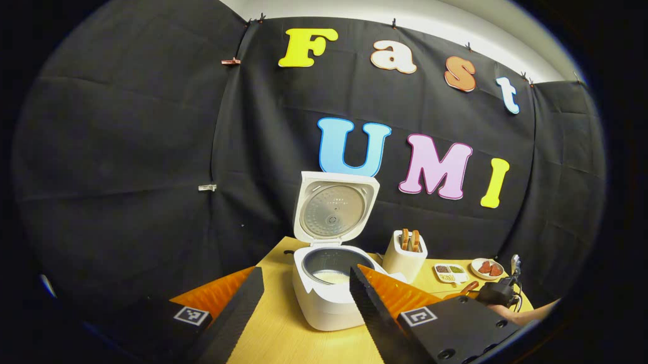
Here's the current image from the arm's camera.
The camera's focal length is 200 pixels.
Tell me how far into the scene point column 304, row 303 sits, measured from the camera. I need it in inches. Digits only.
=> 16.6
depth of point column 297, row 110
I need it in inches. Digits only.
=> 34.8
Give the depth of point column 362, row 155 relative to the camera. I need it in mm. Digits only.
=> 900
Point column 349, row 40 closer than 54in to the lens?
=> yes
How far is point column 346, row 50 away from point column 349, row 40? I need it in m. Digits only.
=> 0.090
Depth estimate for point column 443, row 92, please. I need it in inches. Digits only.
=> 30.6
